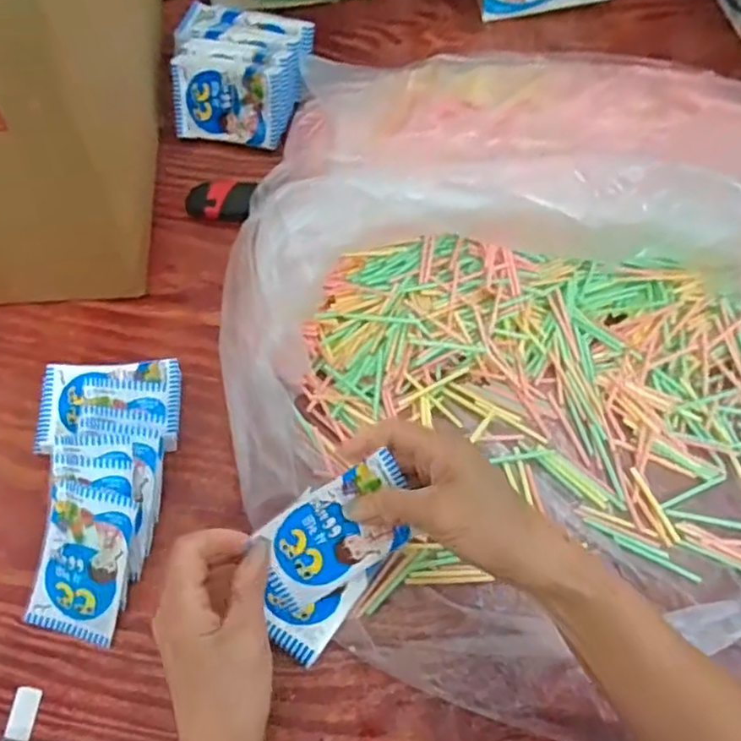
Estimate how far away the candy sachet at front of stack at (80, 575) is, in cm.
45.3
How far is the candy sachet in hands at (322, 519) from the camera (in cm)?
40.2
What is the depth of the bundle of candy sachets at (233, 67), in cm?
65.0
